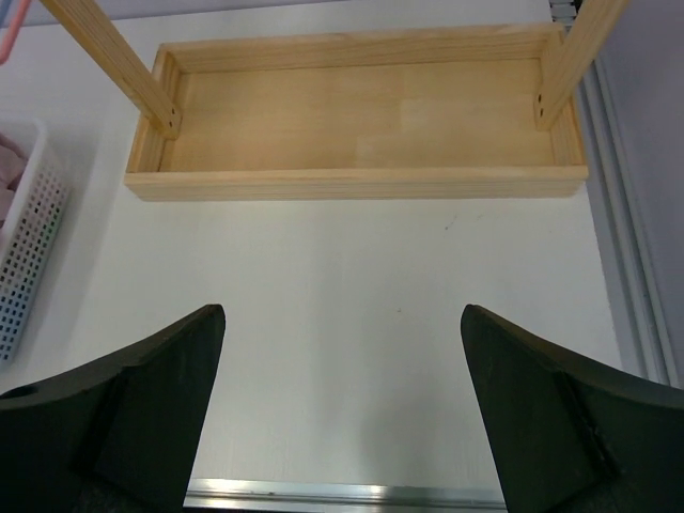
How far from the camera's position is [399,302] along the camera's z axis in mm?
500

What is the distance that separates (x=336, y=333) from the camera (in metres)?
0.494

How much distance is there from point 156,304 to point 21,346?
18.0cm

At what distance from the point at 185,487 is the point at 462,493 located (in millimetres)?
394

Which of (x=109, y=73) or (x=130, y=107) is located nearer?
(x=109, y=73)

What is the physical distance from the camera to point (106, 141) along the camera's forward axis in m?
0.625

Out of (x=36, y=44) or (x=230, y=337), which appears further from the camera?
(x=36, y=44)

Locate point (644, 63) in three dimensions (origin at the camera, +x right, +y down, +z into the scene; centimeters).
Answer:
(38.8, -25.7, 53.8)

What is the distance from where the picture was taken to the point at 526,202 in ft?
1.738

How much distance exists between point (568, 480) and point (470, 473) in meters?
0.405

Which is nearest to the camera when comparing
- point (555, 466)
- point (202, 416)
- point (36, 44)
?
point (555, 466)

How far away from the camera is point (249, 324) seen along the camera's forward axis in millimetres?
507

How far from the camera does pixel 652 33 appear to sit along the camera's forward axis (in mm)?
522

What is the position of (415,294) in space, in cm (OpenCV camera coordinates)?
(8.2, 4.0, 50.2)

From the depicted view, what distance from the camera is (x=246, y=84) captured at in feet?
2.061

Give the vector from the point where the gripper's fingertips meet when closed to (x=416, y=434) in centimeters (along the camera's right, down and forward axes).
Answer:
(7.7, 16.8, 30.0)

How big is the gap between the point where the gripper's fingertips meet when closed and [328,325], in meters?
0.354

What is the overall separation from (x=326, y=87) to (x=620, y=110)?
0.419m

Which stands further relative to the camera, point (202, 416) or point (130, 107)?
point (130, 107)

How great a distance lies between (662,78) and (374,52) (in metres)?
0.365

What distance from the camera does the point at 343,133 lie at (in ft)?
1.912

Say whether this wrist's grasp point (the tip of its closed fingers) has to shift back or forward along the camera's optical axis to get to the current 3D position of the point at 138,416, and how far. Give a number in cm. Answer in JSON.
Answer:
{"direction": "back", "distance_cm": 6.0}

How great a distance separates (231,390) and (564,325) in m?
0.390

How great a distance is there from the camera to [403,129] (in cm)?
57.5

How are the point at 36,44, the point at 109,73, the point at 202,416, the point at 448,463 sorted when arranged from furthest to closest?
the point at 36,44
the point at 109,73
the point at 448,463
the point at 202,416

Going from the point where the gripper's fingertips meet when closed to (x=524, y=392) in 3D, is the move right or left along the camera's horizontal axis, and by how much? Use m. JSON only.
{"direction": "right", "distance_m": 0.044}

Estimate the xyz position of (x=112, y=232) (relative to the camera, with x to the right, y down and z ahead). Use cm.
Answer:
(-32.0, -3.9, 57.0)
